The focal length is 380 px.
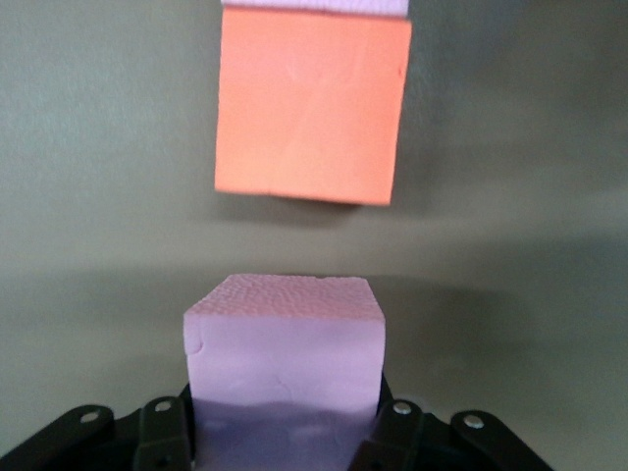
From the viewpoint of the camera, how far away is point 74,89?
18.0cm

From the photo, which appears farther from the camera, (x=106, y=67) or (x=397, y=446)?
(x=106, y=67)

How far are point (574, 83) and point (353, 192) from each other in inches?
5.06

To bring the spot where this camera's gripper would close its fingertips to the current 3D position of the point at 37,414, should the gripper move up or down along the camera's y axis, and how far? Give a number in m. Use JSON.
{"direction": "down", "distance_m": 0.033}

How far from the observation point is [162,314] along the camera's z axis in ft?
0.64

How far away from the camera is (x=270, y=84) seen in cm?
12.5

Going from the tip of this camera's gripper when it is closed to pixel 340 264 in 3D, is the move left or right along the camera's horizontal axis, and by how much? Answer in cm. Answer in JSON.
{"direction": "right", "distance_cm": 2.2}

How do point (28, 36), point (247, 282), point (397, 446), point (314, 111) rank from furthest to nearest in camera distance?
point (28, 36)
point (247, 282)
point (314, 111)
point (397, 446)

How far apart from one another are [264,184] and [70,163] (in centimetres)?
11.8

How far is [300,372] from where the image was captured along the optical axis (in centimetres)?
10.8

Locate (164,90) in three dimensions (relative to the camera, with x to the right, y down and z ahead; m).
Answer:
(-0.073, -0.071, 0.179)

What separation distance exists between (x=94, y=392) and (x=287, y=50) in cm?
19.9

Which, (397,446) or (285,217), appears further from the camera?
(285,217)

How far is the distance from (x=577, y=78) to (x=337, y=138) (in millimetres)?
130

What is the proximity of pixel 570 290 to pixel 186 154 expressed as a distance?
202 millimetres

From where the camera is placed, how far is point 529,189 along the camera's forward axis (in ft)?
0.60

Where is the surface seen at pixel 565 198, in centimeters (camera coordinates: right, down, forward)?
(12.0, -2.0, 18.3)

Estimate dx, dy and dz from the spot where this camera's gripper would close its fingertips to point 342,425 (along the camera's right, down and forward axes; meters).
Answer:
(0.018, -0.007, -0.052)

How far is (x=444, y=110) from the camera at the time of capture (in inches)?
7.01

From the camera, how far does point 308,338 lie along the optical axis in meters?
0.11

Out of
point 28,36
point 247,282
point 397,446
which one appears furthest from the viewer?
point 28,36

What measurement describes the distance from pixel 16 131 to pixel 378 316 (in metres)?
0.20

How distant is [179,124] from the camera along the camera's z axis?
7.15 inches

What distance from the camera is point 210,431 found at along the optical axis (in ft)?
0.38

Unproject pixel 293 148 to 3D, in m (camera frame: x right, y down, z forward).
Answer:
(-0.008, -0.031, 0.129)

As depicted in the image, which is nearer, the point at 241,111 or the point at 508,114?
the point at 241,111

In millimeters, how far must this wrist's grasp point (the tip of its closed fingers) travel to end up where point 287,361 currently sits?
63
